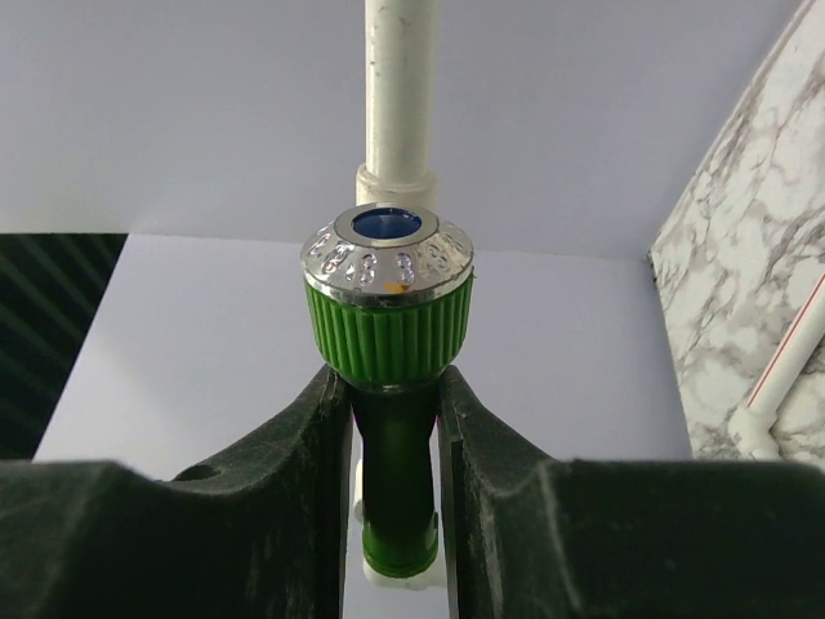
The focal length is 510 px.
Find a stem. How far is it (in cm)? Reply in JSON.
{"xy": [393, 440], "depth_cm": 12.0}
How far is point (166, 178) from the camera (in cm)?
78.1
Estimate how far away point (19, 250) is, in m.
2.176
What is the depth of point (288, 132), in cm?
69.5
